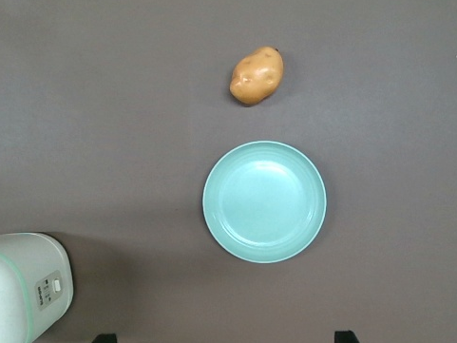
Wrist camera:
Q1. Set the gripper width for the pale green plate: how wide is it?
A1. 0.197 meters

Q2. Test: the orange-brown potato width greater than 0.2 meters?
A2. no

